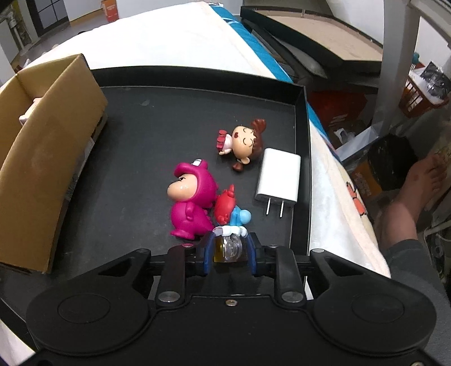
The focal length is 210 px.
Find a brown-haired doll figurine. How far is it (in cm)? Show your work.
Location: (245, 141)
Edge pixels: (219, 154), (262, 141)
Span in the image = sqrt((262 - 219)^2 + (154 - 141)^2) = 45 px
True span: about 4.2 cm
Depth = focal length * true span / span in the image = 210 * 4.2 / 45 = 19.6 cm
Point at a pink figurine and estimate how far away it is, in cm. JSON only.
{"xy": [193, 193], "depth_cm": 15.7}
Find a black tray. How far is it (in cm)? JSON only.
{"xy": [168, 113], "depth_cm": 22.6}
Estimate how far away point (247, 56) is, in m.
0.292
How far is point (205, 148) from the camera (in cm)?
21.1
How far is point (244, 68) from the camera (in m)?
0.278
